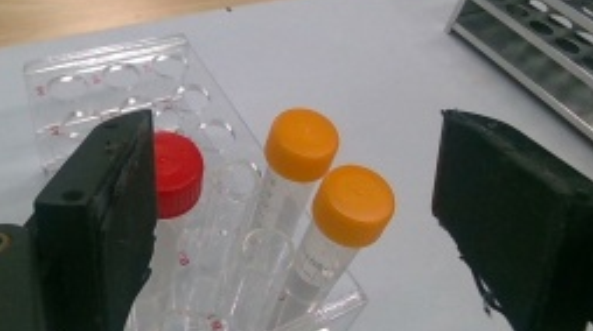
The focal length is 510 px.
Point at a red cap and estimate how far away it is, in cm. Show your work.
Location: (178, 155)
Endpoints: (178, 136), (178, 215)
Span in pixels = 215 - 136 = 79 px
True span: about 1.8 cm
Distance from the camera = focal length * true span / span in pixels = 510 * 1.8 / 79 = 11.6 cm
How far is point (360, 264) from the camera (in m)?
0.26
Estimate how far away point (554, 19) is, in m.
0.38
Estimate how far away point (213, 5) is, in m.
0.44
